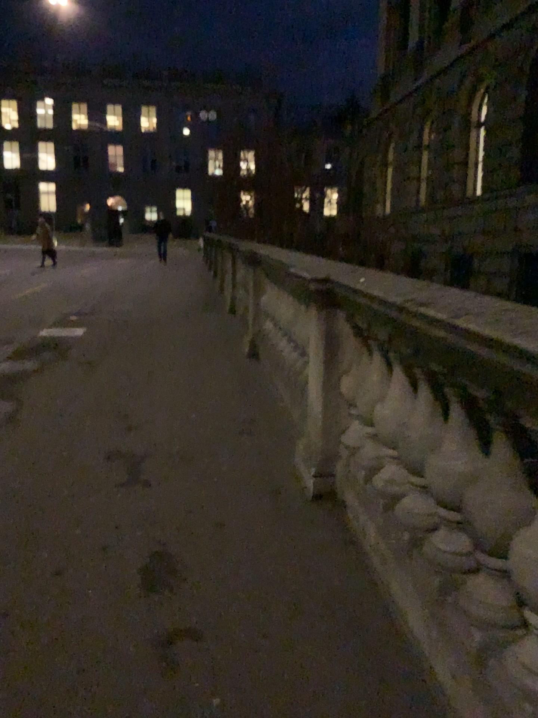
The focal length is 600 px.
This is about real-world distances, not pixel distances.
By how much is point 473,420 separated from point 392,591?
0.73 m

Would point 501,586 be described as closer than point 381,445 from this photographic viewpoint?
Yes

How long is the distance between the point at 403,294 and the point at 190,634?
1.26 m

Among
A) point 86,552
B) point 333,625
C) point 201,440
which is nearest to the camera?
point 333,625

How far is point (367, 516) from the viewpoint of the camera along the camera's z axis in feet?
7.74

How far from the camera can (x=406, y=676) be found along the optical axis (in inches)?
67.2

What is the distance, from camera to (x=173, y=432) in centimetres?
374

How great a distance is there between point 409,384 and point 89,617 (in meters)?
1.36

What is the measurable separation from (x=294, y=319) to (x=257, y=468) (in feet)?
5.71

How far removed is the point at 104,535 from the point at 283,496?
2.74 feet

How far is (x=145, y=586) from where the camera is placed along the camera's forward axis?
2160 millimetres

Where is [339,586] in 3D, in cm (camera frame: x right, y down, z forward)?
(25, 83, 213)

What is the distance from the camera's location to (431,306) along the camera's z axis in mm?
1636

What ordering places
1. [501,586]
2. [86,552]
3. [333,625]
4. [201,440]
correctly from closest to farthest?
1. [501,586]
2. [333,625]
3. [86,552]
4. [201,440]

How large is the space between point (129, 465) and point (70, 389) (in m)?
1.64

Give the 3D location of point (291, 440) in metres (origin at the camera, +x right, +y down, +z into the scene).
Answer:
(0.14, 0.54, 3.61)

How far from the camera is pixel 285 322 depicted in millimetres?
4812

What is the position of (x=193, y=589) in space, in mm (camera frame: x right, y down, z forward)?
(-265, 846, 2139)

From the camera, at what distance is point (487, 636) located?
4.94 ft

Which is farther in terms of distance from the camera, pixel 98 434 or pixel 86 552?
pixel 98 434

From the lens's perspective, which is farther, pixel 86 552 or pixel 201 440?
pixel 201 440

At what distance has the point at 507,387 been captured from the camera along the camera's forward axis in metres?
1.33

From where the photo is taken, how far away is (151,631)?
1.92m
